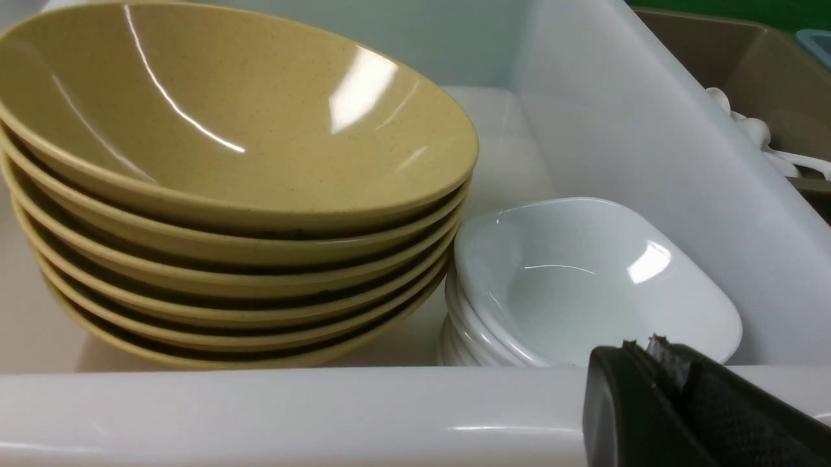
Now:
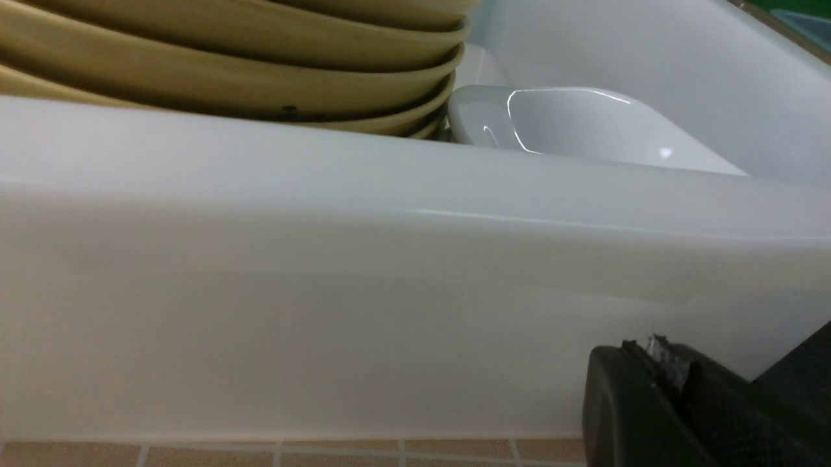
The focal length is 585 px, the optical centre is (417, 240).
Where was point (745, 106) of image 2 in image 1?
[726, 213]
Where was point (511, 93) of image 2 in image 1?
[518, 209]
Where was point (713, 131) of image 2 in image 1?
[701, 228]
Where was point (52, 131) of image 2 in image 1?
[176, 406]
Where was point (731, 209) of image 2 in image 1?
hidden
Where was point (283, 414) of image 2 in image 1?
out of view
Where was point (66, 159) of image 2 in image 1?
[188, 433]
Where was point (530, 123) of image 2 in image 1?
[533, 237]
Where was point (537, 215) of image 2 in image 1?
[501, 433]
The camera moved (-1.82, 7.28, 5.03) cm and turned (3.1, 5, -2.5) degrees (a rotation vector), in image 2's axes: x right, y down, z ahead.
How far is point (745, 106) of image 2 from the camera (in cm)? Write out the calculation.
Same point in image 1: (726, 213)
Lens distortion: small
Corrected for the turn = (726, 213) rotated by (-3.1, -5, 2.5) degrees = (663, 257)
Parallax in y = 257 − 106 = 151 px
Pixels from centre = 257 − 240 = 17 px
Depth = (focal length × move down − pixels from centre × move ahead) ÷ parallax = (585 × 7.28 − 17 × 5.03) ÷ 151 = (4258.8 − 85.51) ÷ 151 = 4173.29 ÷ 151 = 27.6 cm
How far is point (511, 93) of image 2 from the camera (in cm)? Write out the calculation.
Same point in image 1: (518, 209)
Lens distortion: small
Corrected for the turn = (518, 209) rotated by (-3.1, -5, 2.5) degrees = (467, 244)
Parallax in y = 244 − 93 = 151 px
Pixels from centre = 244 − 240 = 4 px
Depth = (focal length × move down − pixels from centre × move ahead) ÷ parallax = (585 × 7.28 − 4 × 5.03) ÷ 151 = (4258.8 − 20.12) ÷ 151 = 4238.68 ÷ 151 = 28.1 cm
